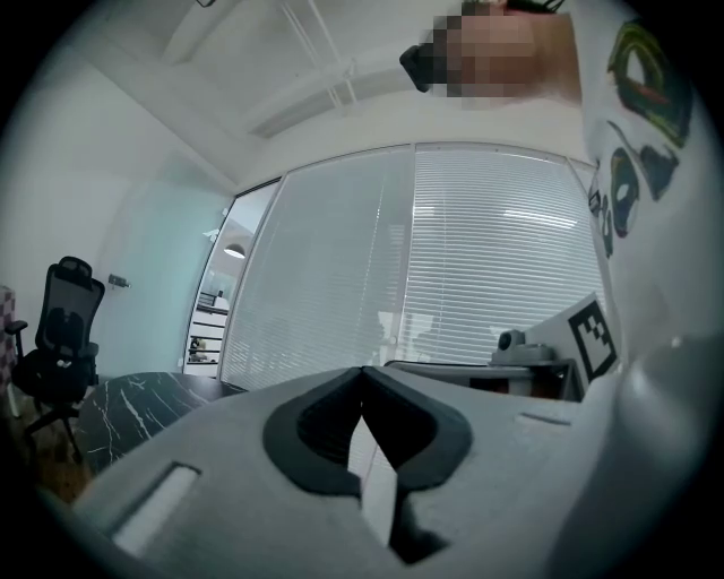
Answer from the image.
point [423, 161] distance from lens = 885 millimeters
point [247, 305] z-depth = 1040 millimeters
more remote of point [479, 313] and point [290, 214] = point [290, 214]
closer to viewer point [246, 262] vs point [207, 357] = point [246, 262]
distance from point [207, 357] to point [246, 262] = 1891 millimeters
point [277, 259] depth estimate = 1051 millimeters
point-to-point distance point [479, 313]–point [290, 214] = 1299 millimeters
